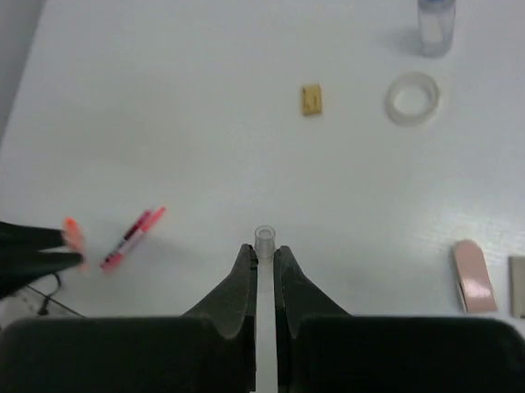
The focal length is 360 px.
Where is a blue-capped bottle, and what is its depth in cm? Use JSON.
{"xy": [436, 1], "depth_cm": 29.3}
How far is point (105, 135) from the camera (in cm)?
55.2
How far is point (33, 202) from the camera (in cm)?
59.8
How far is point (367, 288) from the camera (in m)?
0.365
